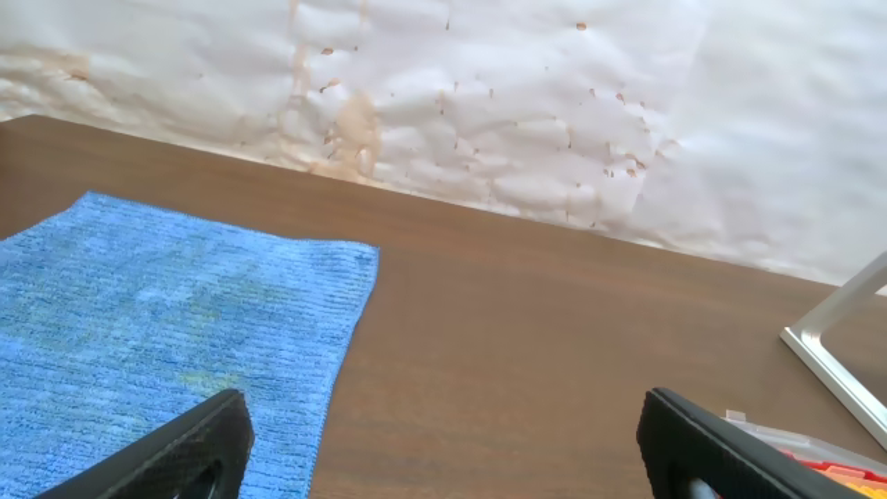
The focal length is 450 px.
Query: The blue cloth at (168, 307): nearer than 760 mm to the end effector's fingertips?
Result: yes
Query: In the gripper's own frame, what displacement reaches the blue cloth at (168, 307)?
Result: left: 215 mm / down: 115 mm / forward: 200 mm
